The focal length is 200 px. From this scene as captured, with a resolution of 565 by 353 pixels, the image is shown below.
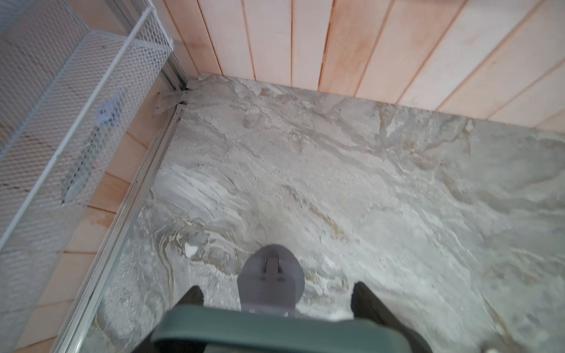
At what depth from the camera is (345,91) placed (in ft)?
1.15

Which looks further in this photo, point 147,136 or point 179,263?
point 147,136

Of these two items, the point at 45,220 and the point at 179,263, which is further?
the point at 179,263

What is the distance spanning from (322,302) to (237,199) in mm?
179

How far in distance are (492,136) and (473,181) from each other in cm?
8.6

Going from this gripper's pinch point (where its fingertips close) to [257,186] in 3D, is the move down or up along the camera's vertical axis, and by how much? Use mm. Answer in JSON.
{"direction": "up", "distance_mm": 45}

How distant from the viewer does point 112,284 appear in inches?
11.16

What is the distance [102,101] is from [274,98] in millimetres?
249

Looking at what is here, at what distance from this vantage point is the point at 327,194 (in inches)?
12.00

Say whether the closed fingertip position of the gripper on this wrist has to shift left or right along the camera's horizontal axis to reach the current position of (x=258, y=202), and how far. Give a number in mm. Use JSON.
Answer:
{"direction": "left", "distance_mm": 27}

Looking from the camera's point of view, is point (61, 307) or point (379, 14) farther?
point (61, 307)

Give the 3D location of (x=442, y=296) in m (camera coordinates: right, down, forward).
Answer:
(0.215, 0.137, 0.255)

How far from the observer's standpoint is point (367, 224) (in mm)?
288

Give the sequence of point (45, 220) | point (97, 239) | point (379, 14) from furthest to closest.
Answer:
point (97, 239), point (379, 14), point (45, 220)

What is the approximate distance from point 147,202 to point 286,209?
223mm

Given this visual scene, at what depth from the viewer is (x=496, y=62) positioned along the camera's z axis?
0.25 metres

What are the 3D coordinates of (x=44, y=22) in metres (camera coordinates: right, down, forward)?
(-0.237, -0.154, 0.203)

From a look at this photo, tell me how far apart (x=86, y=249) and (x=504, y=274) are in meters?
0.61

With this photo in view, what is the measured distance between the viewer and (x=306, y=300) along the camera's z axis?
263mm

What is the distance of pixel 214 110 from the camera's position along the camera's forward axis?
36.5 centimetres

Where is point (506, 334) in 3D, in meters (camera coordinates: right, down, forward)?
(0.280, 0.172, 0.240)

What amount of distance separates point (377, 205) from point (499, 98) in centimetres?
23.3

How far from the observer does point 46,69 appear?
8.35 inches

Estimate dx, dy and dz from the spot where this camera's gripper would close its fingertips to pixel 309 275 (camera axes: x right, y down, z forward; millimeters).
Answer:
(46, 69, 178)

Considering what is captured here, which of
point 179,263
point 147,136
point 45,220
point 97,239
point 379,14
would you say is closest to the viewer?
point 45,220

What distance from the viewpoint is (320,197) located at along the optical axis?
0.996ft

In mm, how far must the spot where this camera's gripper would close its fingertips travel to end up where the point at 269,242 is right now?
197
